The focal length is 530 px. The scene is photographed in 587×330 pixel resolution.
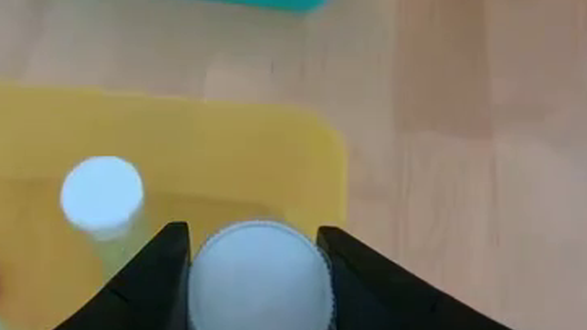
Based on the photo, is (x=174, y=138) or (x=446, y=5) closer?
(x=174, y=138)

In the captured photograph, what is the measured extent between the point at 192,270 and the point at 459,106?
0.703 ft

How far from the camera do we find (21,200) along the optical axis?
0.725ft

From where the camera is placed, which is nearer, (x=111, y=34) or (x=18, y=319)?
(x=18, y=319)

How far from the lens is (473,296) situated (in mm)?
230

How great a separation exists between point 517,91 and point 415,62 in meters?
0.052

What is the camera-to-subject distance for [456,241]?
0.792 ft

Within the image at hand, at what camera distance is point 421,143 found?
263 millimetres

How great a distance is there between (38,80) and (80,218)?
0.130 meters

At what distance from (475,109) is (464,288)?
92mm

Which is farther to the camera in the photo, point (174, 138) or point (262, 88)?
point (262, 88)

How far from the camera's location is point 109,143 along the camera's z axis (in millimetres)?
198

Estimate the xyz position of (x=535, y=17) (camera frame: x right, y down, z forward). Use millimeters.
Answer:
(130, -81, 311)

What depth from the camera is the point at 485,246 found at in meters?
0.242

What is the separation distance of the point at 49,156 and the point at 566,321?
8.79 inches

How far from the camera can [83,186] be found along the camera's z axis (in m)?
0.161

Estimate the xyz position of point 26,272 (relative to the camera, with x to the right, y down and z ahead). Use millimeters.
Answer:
(-113, 46, 208)

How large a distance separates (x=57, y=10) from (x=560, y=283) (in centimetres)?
27.9

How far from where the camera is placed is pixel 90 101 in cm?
17.8

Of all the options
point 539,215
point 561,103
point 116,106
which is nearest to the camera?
point 116,106

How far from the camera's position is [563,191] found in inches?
10.25

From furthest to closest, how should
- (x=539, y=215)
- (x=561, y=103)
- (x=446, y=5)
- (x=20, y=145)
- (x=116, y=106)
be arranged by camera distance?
(x=446, y=5) → (x=561, y=103) → (x=539, y=215) → (x=20, y=145) → (x=116, y=106)

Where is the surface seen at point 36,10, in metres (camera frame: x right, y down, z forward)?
(-0.143, -0.087, 0.275)
